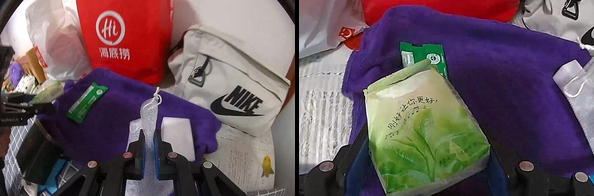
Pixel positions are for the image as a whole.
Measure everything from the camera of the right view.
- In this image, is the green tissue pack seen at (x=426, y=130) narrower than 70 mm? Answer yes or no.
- yes
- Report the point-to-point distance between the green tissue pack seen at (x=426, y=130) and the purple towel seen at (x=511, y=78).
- The direct distance between the green tissue pack seen at (x=426, y=130) and the purple towel seen at (x=511, y=78) works out to 186 mm.
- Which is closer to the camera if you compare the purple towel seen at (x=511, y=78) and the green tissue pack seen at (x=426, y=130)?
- The nearer to the camera, of the purple towel seen at (x=511, y=78) and the green tissue pack seen at (x=426, y=130), is the green tissue pack.
